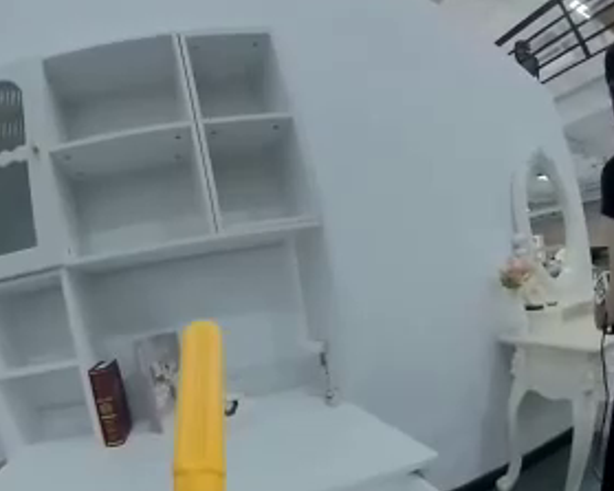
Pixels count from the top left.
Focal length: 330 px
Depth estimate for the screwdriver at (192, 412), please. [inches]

Estimated at 4.0 in.

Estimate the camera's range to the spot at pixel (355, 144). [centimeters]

Its depth is about 135.2 cm.

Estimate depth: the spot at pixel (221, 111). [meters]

Its depth is about 1.173 m.

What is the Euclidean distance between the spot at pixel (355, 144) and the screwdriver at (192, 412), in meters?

Roughly 1.347 m.

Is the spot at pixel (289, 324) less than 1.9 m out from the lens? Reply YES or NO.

YES

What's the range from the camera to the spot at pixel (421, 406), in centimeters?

About 129.6 cm.

